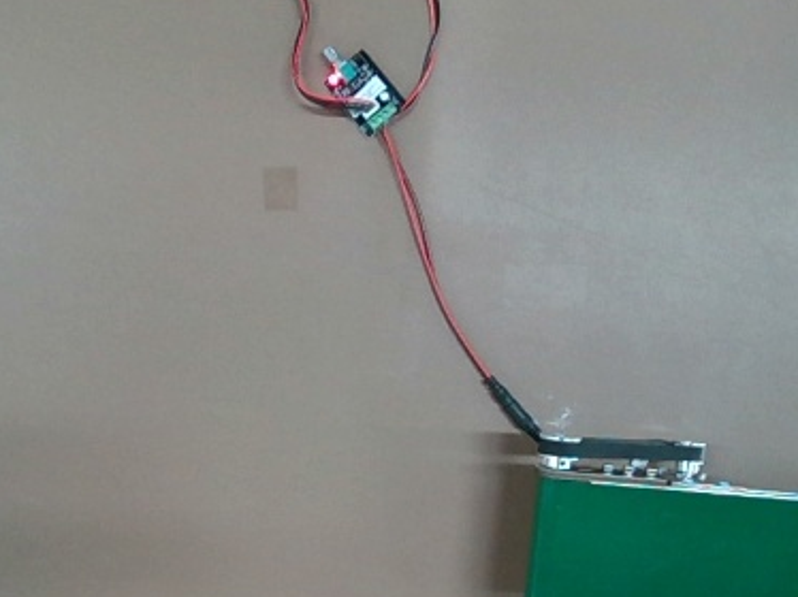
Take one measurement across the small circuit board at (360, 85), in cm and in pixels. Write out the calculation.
Real size ≈ 6.4 cm
Edges: (331, 48), (387, 120)
Size in pixels = √((387 - 331)² + (120 - 48)²) = 91 px
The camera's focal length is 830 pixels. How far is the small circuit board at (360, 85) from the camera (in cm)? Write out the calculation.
Depth = focal length · real size / size in pixels = 830 · 6.4 / 91 = 58.4 cm
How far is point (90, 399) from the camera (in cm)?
59.5
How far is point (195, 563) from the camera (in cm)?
60.7
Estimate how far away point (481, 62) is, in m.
0.573
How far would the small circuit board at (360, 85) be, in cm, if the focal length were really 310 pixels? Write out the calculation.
Depth = focal length · real size / size in pixels = 310 · 6.4 / 91 = 21.8 cm
